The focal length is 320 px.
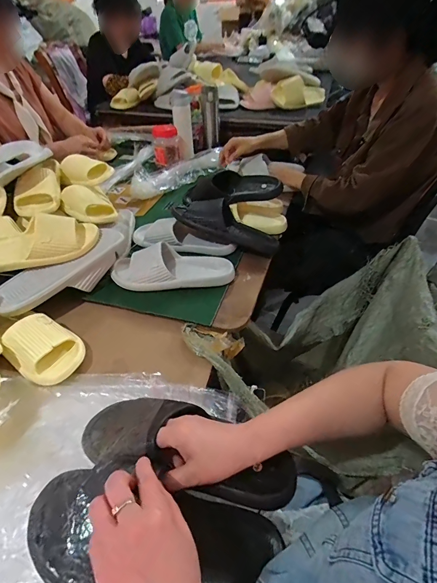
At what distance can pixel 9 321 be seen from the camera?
592 millimetres

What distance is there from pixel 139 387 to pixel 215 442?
20.2 cm

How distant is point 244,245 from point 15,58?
107.9 cm

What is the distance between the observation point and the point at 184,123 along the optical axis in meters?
1.16

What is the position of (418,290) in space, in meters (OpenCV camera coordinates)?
(0.443, -0.002, 0.715)

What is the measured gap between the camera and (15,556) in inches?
14.20

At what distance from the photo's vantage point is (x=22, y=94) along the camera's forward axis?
118.2 centimetres

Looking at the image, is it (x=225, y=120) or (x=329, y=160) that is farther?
(x=225, y=120)

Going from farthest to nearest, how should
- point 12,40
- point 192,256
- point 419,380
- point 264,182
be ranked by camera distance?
point 12,40 → point 264,182 → point 192,256 → point 419,380

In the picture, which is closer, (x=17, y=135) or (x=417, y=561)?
(x=417, y=561)

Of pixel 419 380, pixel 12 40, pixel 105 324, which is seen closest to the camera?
pixel 419 380

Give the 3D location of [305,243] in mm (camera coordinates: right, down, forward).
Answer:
(285, -156, 1056)

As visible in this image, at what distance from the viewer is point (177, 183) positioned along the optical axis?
3.556 feet

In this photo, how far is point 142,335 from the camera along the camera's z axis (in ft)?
1.99

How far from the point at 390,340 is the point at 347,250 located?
1.234ft

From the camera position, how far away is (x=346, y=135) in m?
1.04

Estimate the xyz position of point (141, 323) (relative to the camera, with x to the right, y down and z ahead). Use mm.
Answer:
(-150, 62, 629)

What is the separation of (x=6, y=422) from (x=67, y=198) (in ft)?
1.71

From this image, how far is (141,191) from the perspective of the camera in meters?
0.99

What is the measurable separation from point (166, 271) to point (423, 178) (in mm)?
714

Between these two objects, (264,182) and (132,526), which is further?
(264,182)

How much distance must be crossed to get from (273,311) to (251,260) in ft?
2.77

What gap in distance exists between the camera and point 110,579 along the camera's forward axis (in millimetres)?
258
